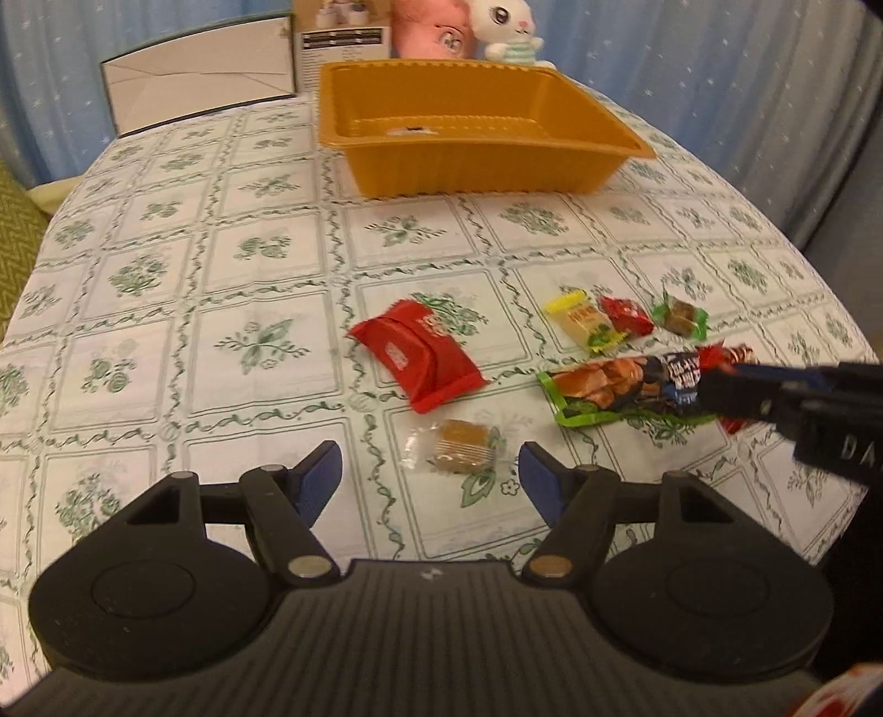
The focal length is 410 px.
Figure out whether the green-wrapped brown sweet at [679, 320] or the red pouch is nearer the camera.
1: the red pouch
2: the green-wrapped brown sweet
1

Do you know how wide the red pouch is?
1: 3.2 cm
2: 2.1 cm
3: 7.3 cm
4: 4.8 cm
1

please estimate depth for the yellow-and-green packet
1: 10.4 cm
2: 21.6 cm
2

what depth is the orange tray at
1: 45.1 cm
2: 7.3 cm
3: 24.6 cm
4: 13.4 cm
3

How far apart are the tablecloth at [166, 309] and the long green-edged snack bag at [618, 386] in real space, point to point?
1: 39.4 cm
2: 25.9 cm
2

